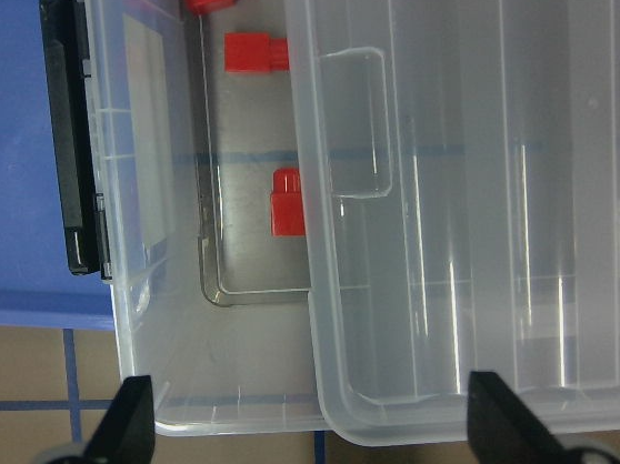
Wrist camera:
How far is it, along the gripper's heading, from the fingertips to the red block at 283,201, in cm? 27.9
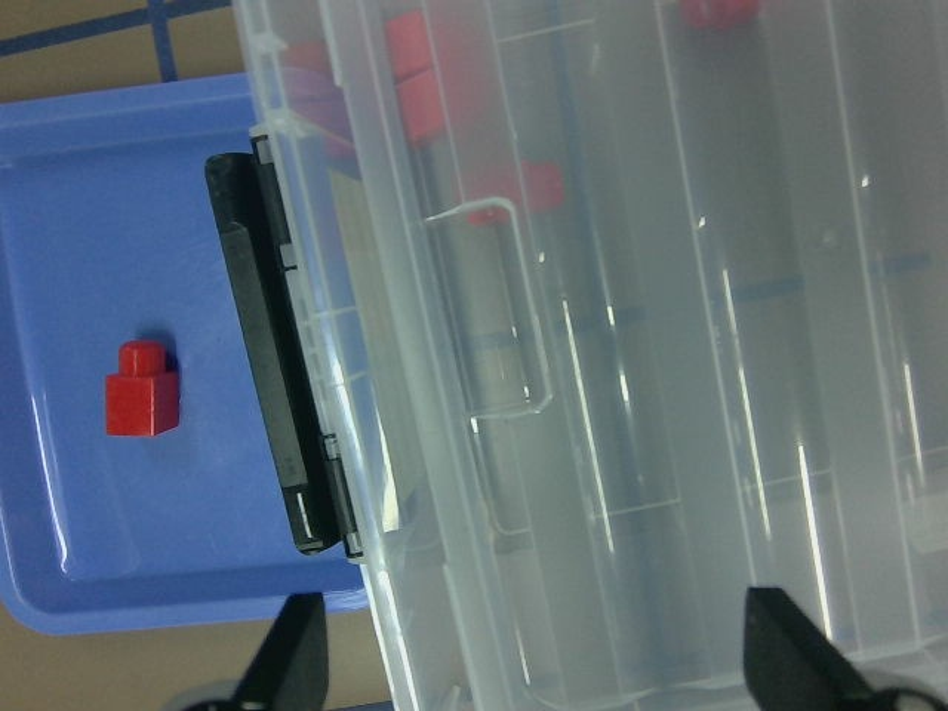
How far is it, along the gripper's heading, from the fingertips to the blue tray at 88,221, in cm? 28.9
